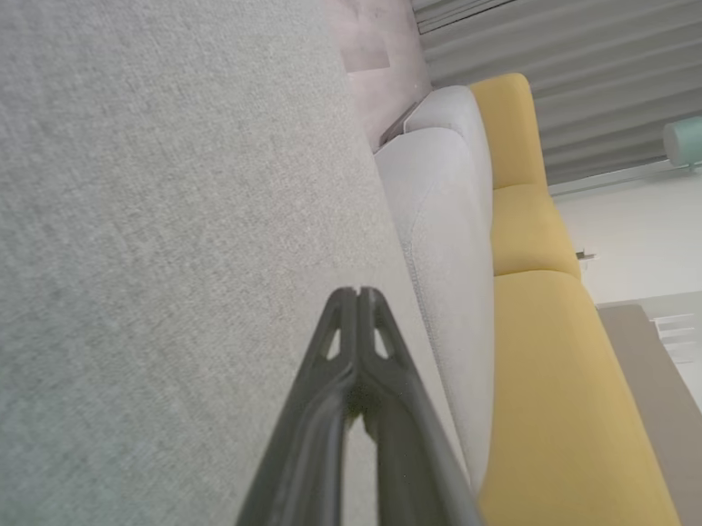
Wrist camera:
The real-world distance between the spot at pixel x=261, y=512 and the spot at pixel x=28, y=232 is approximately 9.6 cm.
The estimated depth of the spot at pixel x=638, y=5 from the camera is 286.8 cm.
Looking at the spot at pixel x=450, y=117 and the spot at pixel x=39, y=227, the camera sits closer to the spot at pixel x=39, y=227.
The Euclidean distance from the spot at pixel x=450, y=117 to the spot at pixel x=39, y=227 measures 180.5 cm.
